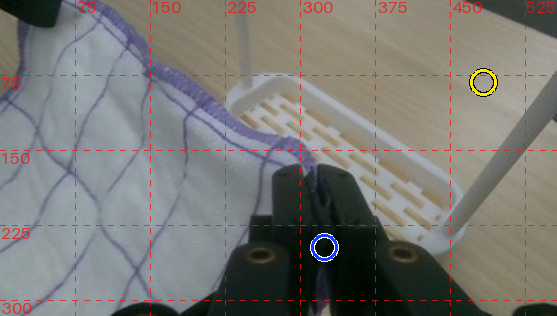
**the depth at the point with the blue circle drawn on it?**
Roughly 82 millimeters

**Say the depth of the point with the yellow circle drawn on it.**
Roughly 299 millimeters

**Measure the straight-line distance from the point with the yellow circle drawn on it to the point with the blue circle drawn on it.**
Roughly 278 millimeters

